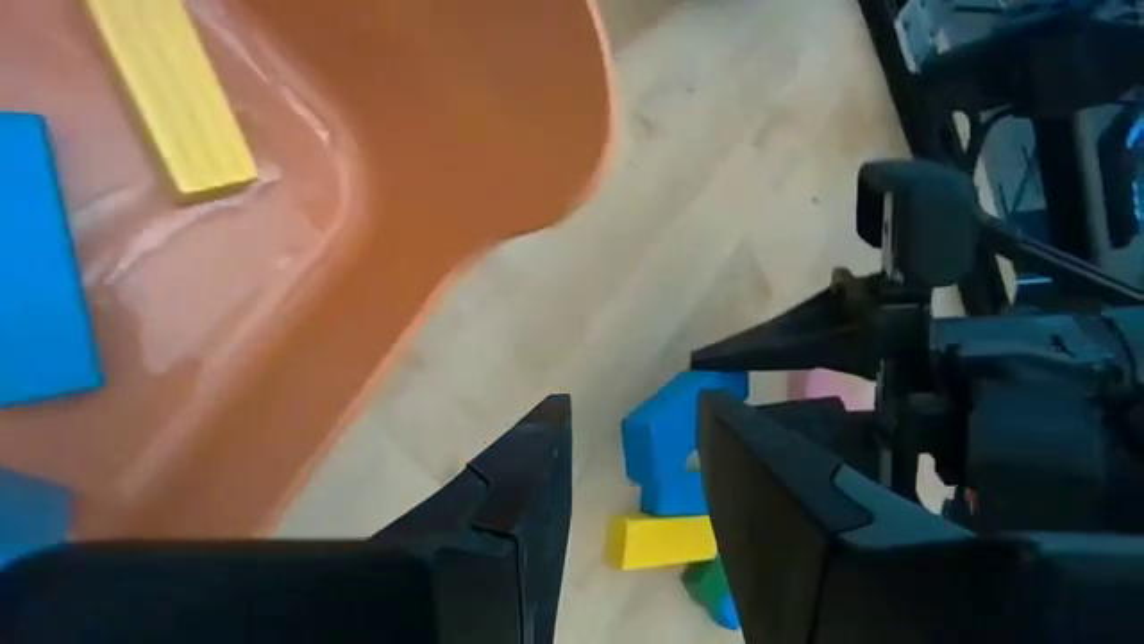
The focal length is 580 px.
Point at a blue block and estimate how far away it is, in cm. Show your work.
Pixel: (49, 364)
Edge pixels: (51, 156), (51, 398)
Apparent span = 398 - 156 = 242 px
True span ≈ 6.4 cm
Distance from the camera = focal length · true span / apparent span = 580 · 6.4 / 242 = 15.3 cm
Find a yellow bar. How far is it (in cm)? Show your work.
Pixel: (149, 33)
Edge pixels: (136, 106), (212, 70)
Apparent span = √((212 - 136)² + (106 - 70)²) = 84 px
True span ≈ 2.4 cm
Distance from the camera = focal length · true span / apparent span = 580 · 2.4 / 84 = 16.6 cm
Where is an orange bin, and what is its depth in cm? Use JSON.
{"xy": [422, 108], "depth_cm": 18.6}
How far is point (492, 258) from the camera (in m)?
0.259
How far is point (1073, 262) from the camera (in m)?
0.554
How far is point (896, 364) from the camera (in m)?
0.232
